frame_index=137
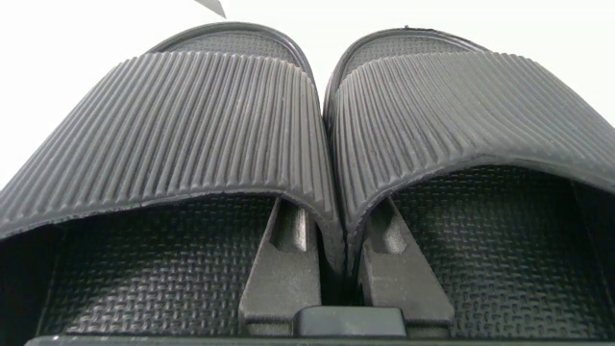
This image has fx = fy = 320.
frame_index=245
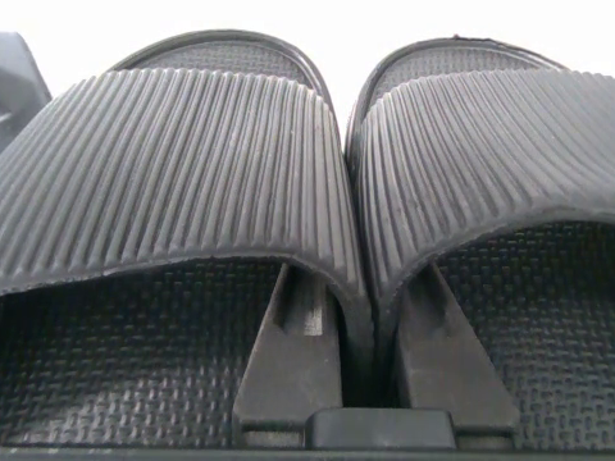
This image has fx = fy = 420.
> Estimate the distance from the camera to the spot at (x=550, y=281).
Roughly 10.8 centimeters.
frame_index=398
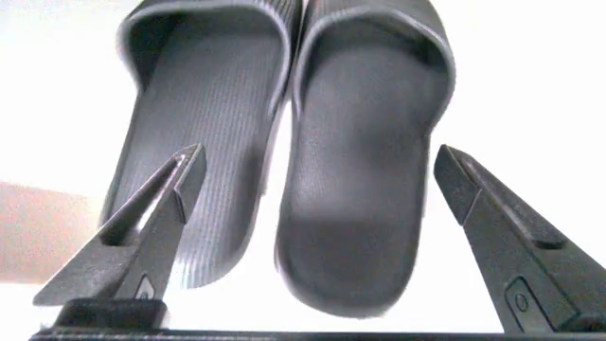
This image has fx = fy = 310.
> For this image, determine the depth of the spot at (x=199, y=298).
About 26.3 centimeters.
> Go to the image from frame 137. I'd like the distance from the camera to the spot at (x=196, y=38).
About 16.9 centimeters.
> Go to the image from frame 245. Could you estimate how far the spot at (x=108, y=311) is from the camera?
I'd say 9.7 centimeters.
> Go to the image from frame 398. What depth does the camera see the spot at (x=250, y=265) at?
That's 27.3 centimeters.
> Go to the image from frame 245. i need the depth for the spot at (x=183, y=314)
Depth: 9.9 centimeters.
